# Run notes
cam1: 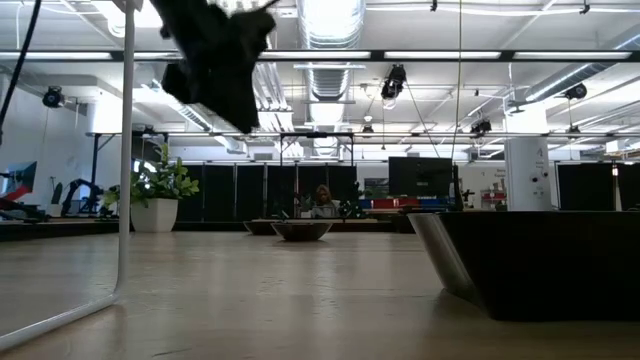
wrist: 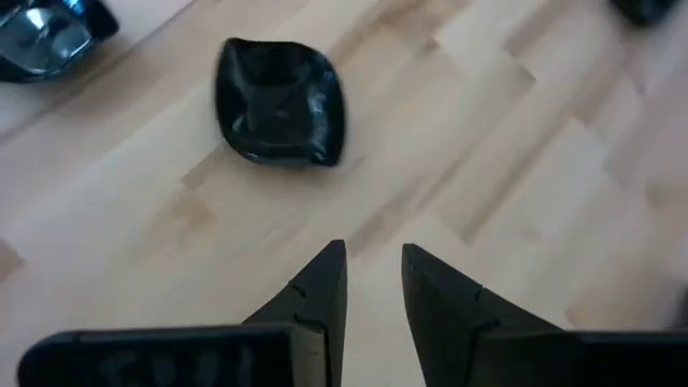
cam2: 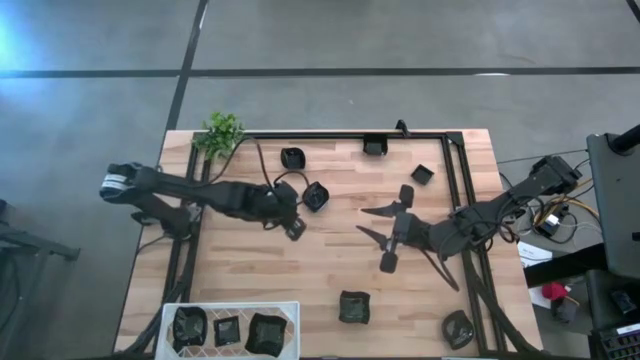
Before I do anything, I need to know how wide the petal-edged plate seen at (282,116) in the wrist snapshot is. 8.3 cm.
